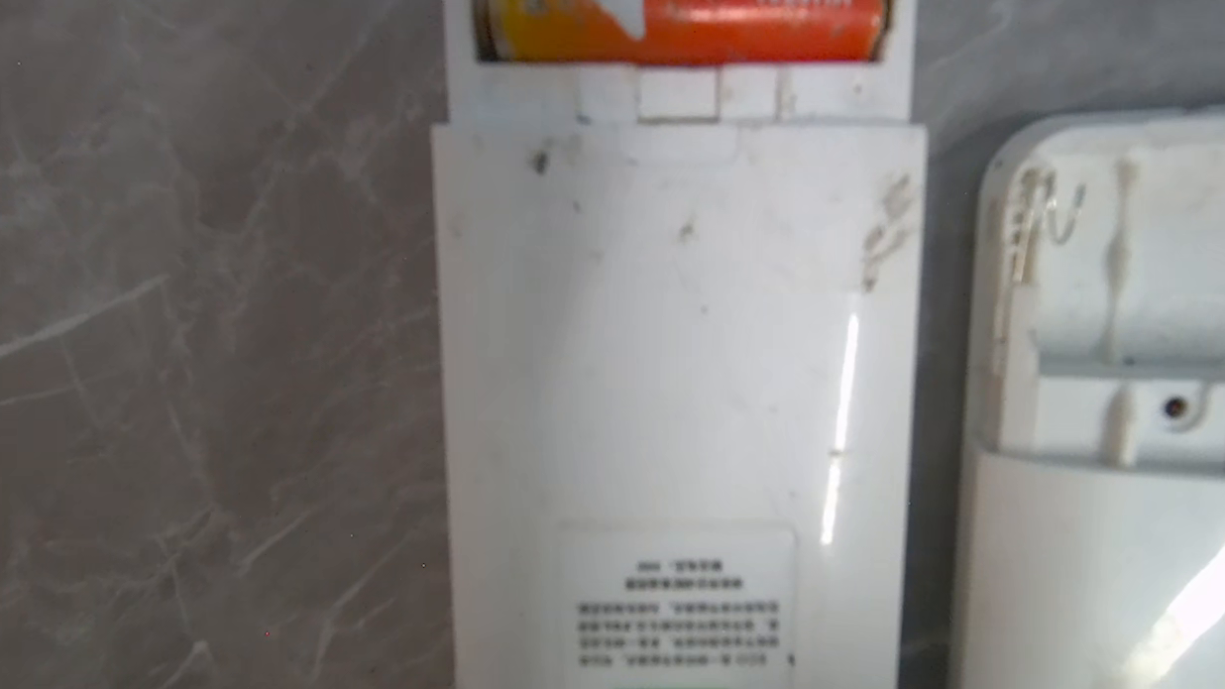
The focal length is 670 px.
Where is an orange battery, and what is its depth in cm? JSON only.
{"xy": [564, 5], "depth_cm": 7.2}
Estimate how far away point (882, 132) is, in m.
0.074
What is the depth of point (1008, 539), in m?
0.075
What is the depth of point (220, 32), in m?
0.112
